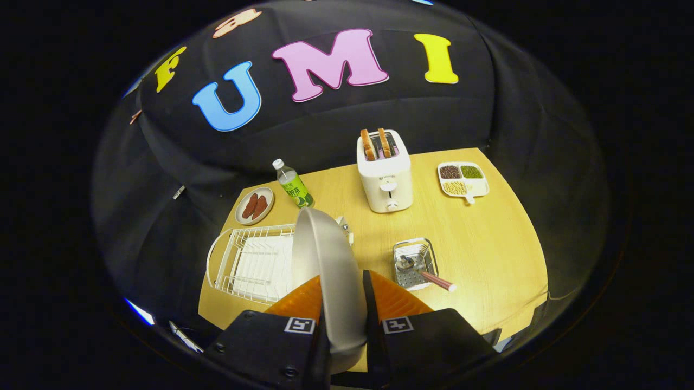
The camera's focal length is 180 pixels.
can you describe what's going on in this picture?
a gripper is holding a light grey, curved object over a light wooden table set with kitchen things. there's a white toaster with bread in it, a bottle, a plate of food, a white rack, a small metal basket and a divided dish. behind the table is black cloth with big colourful letters on it.

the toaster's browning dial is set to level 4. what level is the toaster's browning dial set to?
the toaster's browning dial is set to level 4.

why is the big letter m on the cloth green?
it's not green, it's pinkish purple

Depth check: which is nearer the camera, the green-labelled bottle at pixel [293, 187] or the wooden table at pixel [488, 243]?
The wooden table

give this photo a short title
robot gripper at a breakfast table

